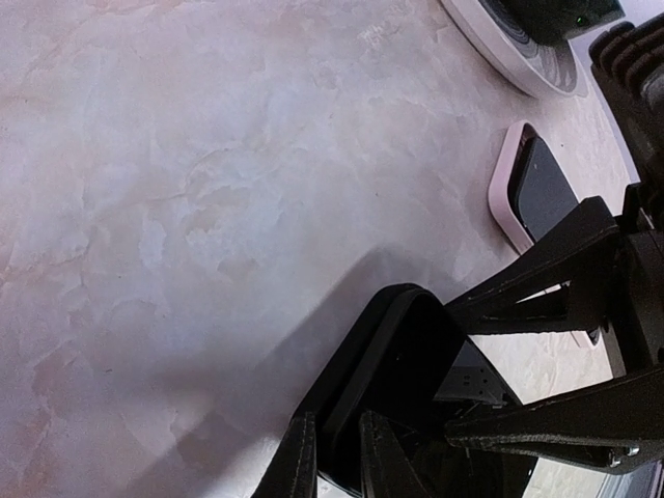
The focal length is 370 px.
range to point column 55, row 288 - 8 centimeters
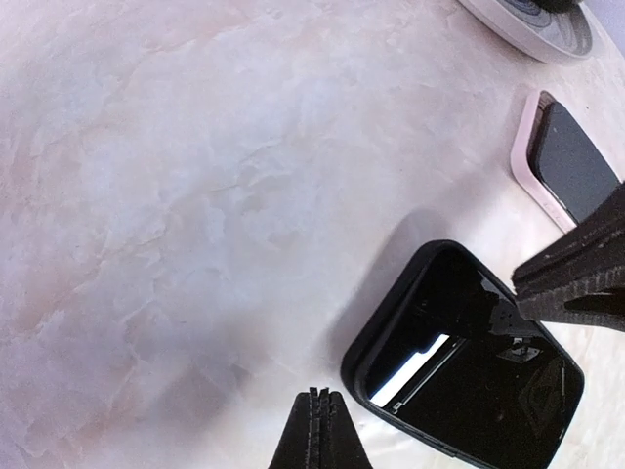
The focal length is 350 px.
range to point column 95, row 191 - 12 centimeters
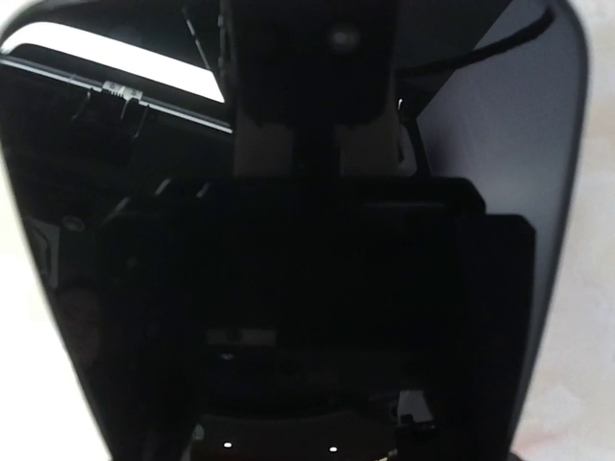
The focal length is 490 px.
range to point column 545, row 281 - 11 centimeters
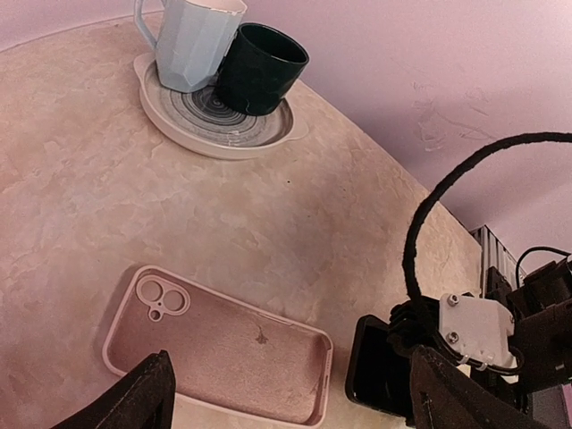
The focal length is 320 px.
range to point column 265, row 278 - 26 centimeters
